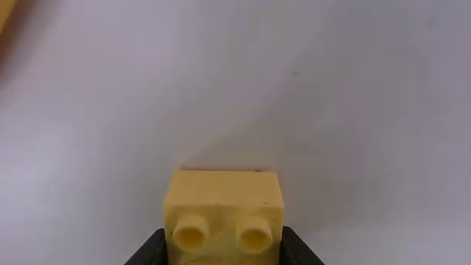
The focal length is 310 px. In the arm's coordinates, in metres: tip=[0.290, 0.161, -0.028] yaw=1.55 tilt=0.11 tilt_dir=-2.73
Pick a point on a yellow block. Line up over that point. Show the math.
Yellow block: at (223, 242)
Spot straight below the gripper: (225, 245)
Error right in the image ≈ 0.000 m
Error up in the image ≈ 0.011 m
Image right, in the arm's axes = (cos(yaw), sin(yaw)) = (cos(1.55), sin(1.55)) = (0.021, 1.000)
Image up, in the arm's axes = (-sin(yaw), cos(yaw)) = (-1.000, 0.021)
Move = error right × image right + error up × image up = 0.000 × (0.021, 1.000) + 0.011 × (-1.000, 0.021) = (-0.011, 0.000) m
New position = tip + move = (0.290, 0.161) + (-0.011, 0.000) = (0.279, 0.161) m
Length of the move = √((-0.011)² + 0.000²) = 0.011 m
Lined up to begin with (within 0.02 m)? 0.011 < 0.02, so yes
